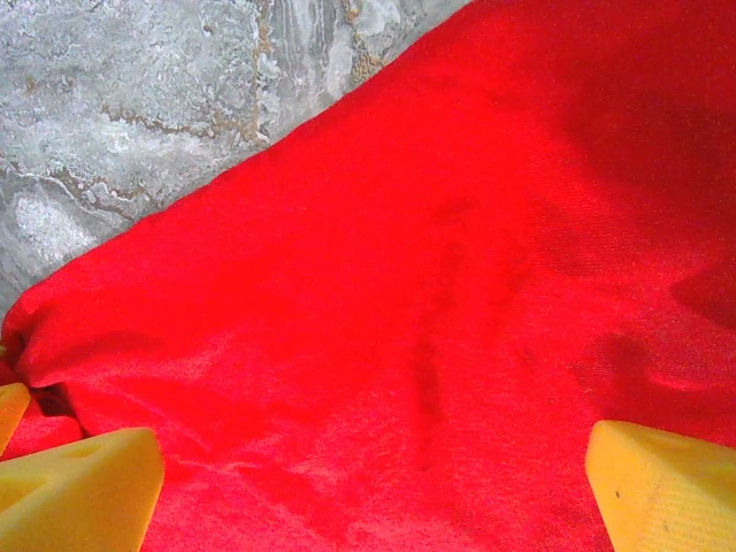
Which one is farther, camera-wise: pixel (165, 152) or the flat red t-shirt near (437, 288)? Pixel (165, 152).
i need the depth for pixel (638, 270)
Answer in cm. About 8.9 centimetres.
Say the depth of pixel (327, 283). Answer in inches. About 5.7 inches.
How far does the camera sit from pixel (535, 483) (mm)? About 132 millimetres.
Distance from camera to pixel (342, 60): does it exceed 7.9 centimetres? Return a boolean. True
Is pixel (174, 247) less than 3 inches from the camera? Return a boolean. False
